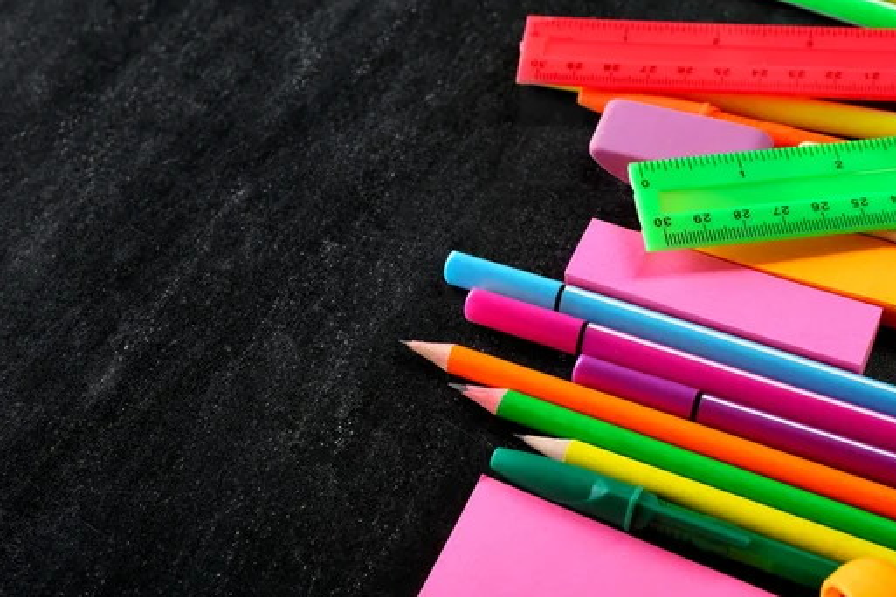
Of the two, the green pen near (655, 517) and the yellow marker near (816, 114), which is closest to the camera? Reply in plain English.
In this photo, of the green pen near (655, 517) and the yellow marker near (816, 114), the one closer to the camera is the green pen.
